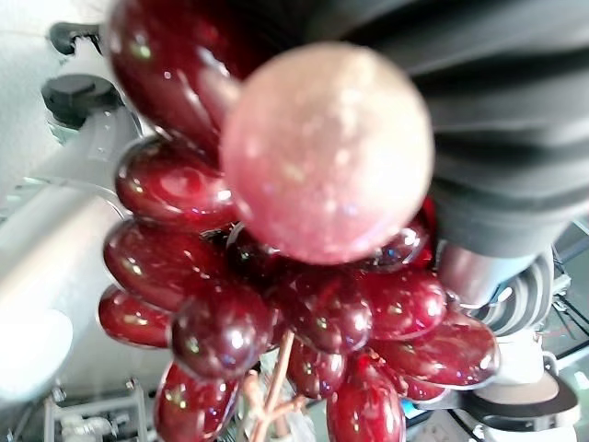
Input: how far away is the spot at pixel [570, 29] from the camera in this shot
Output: 0.041 m
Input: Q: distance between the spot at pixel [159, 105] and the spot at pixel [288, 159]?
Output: 0.031 m
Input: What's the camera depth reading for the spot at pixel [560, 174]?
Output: 0.058 m
